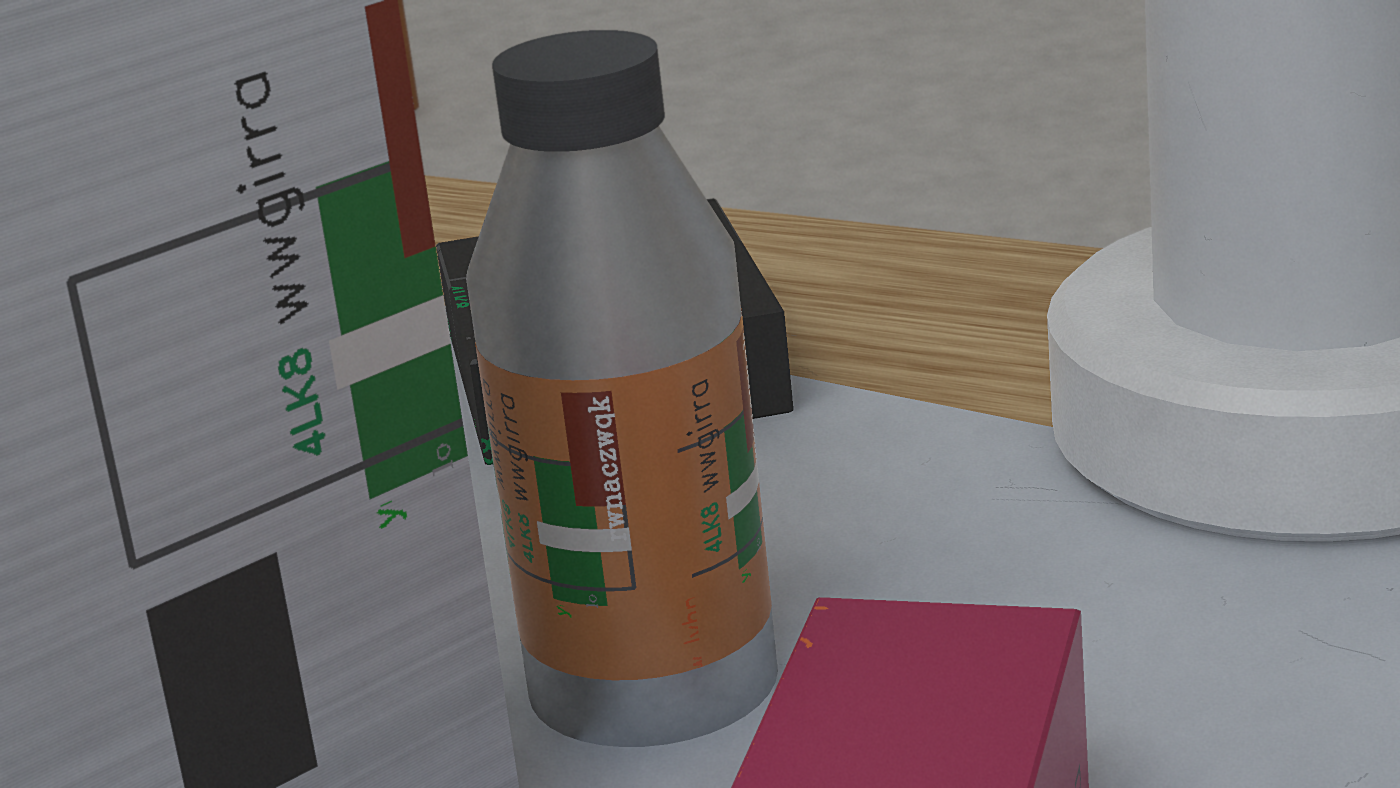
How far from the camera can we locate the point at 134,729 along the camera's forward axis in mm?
395

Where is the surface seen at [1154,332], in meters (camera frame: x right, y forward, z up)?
(0.099, 0.556, 0.013)

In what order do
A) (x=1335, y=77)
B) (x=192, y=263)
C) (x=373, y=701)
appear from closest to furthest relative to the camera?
(x=192, y=263) → (x=373, y=701) → (x=1335, y=77)

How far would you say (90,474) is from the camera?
378mm

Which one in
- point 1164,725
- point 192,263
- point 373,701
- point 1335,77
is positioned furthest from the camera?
point 1335,77

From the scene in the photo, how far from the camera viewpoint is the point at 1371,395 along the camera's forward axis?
0.520m

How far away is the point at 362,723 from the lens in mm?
425

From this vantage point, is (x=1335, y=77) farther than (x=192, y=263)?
Yes

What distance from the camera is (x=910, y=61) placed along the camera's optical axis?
156.36 inches

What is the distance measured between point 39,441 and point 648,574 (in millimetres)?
137

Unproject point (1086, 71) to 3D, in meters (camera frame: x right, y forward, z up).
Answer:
(0.581, 3.839, 0.485)

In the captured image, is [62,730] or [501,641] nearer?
[62,730]

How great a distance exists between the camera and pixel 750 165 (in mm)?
3608

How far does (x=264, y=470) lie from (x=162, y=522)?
0.74 inches

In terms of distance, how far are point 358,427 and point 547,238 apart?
63mm

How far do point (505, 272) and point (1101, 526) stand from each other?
0.161 metres

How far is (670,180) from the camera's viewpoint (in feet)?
1.510

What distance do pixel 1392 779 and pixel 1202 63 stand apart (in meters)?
0.156

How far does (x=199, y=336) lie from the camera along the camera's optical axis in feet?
1.262

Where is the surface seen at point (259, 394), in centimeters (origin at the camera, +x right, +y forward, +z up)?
(-6.8, 39.4, 0.0)

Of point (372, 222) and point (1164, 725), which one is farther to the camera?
point (1164, 725)

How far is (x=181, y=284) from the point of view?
0.380m
